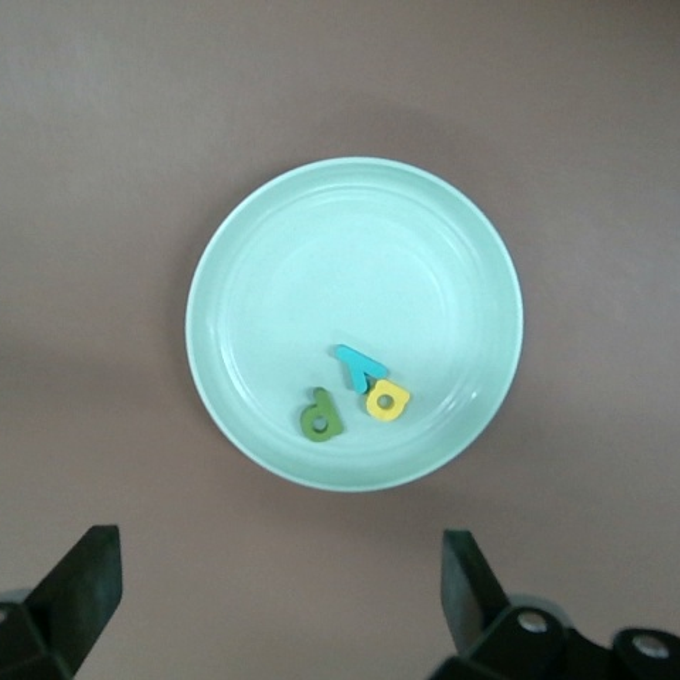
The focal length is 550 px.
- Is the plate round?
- Yes, it's round.
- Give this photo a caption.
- Small colourful letters rest on a pale mint-green plate between two dark gripper fingers.
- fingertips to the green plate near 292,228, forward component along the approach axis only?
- ~177 millimeters
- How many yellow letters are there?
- There is one yellow letter.
